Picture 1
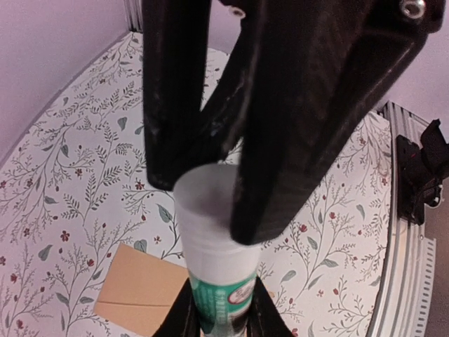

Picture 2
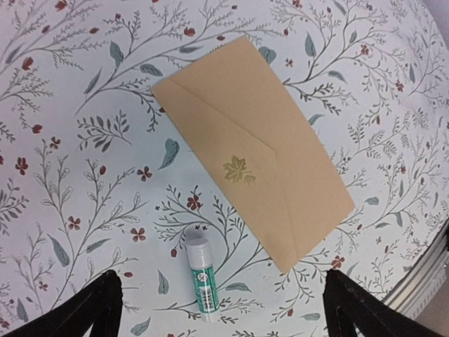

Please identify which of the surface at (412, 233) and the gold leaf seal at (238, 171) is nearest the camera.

The gold leaf seal at (238, 171)

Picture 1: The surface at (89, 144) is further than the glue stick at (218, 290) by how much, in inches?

12 inches

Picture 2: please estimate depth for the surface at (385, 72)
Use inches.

10 inches

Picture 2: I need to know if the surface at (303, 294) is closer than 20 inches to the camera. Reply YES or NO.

YES

